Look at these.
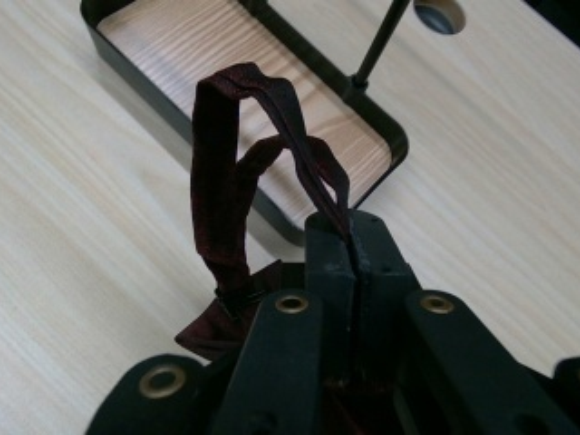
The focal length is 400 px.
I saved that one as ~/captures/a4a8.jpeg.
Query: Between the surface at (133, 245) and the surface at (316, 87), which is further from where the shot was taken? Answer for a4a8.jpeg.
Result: the surface at (316, 87)
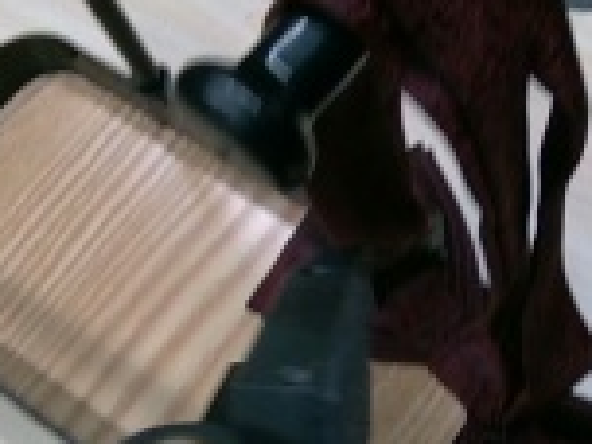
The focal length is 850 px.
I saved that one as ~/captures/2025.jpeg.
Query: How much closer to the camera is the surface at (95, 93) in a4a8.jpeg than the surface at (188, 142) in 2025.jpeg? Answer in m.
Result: 0.050 m
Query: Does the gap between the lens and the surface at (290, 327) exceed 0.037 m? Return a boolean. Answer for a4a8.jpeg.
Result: true
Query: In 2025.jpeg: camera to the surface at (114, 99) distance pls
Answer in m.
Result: 0.311 m
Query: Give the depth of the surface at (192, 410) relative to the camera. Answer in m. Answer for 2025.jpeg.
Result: 0.255 m
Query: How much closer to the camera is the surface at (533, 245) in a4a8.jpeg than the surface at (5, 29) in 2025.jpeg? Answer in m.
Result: 0.076 m
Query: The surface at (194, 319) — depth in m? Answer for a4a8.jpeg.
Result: 0.218 m
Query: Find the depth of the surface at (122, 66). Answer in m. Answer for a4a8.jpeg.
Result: 0.238 m
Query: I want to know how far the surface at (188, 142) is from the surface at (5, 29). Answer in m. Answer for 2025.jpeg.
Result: 0.102 m
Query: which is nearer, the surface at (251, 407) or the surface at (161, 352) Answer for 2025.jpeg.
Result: the surface at (251, 407)
